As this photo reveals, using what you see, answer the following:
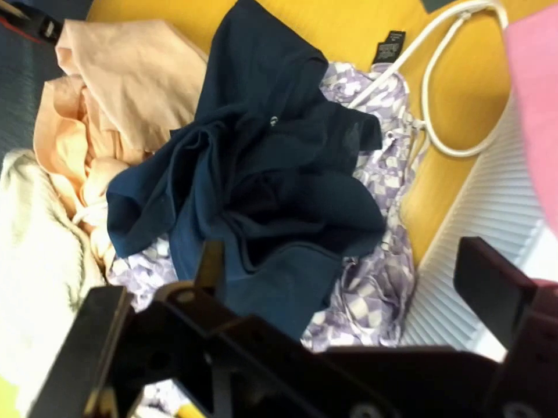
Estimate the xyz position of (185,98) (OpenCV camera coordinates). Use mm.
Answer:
(-85, -100, 385)

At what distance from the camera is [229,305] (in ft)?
1.053

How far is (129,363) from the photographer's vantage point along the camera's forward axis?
106 millimetres

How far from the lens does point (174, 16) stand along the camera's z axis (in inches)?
16.52

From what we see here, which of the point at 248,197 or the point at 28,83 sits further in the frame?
the point at 28,83

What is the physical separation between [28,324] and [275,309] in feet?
0.883

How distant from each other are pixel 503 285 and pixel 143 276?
0.312m

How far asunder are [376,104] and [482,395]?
0.337 m

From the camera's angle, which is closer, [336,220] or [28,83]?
[336,220]

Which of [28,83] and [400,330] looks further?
[28,83]

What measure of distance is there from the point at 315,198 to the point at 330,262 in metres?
0.068

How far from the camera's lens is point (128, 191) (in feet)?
1.152

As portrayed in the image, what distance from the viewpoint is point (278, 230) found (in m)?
0.298

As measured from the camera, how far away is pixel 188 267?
30.3 centimetres

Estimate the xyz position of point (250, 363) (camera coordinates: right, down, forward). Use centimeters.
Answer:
(-0.6, 3.1, 8.4)

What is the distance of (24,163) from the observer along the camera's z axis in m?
0.423

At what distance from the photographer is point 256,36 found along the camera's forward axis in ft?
1.175

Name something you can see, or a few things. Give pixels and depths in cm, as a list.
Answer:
- purple checkered cloth [383, 290]: 39.4 cm
